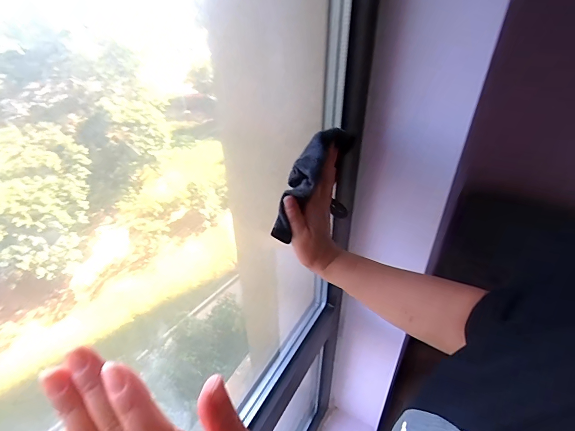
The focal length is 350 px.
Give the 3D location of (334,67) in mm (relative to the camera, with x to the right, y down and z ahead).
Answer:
(62, -196, 467)

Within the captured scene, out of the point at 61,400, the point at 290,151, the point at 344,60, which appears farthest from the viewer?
the point at 290,151

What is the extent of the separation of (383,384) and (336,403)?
156mm

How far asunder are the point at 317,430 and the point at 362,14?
1.071 metres

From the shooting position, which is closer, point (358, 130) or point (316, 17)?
point (316, 17)

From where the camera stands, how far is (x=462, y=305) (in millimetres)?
417

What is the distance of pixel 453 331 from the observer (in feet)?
1.357

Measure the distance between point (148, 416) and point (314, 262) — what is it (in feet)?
0.994

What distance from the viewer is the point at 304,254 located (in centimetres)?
44.6

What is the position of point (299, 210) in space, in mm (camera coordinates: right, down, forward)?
(15, -6, 422)

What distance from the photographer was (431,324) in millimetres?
427

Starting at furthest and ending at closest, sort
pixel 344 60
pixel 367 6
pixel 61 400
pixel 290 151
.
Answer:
1. pixel 290 151
2. pixel 344 60
3. pixel 367 6
4. pixel 61 400

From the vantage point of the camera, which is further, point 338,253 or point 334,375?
point 334,375

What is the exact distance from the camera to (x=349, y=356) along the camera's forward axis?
98.4cm

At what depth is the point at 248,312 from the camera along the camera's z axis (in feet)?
3.690

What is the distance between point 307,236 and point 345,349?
0.658m

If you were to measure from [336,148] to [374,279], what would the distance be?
18.1 cm

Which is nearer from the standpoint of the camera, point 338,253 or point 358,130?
point 338,253

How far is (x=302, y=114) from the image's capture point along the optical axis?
1.883 ft

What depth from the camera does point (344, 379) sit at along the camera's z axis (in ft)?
3.349

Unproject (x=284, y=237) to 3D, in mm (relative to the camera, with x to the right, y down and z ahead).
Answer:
(-3, 27, 432)

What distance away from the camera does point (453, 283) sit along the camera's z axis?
0.447 meters

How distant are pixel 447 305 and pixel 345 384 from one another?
0.716 m
